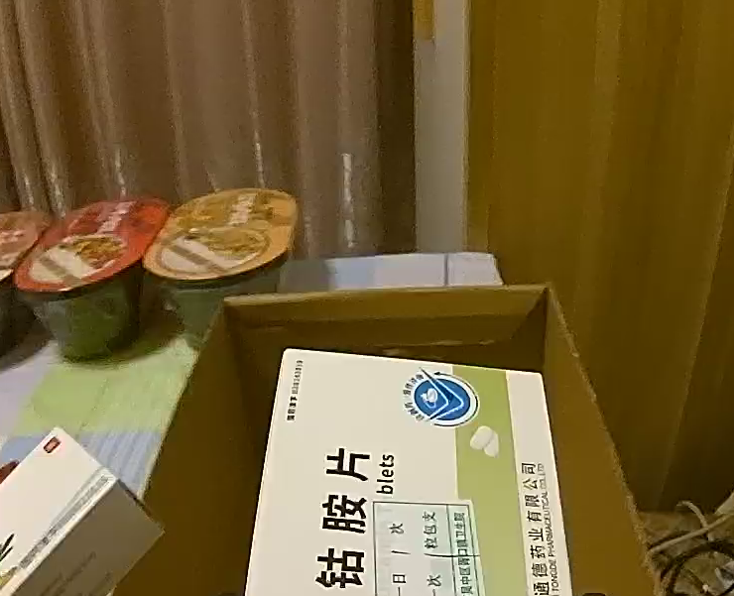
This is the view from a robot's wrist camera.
how far away is the spot at pixel (725, 540) from the camera in this shot Answer: That's 0.772 meters.
Estimate depth: the spot at pixel (501, 288). Answer: The depth is 0.441 meters.
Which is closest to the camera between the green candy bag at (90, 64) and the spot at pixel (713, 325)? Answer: I can't spot any green candy bag.
As seen in the photo, which lies farther from the camera: the spot at pixel (477, 55) or the wider white tablet carton at (416, 578)? Answer: That's the spot at pixel (477, 55).
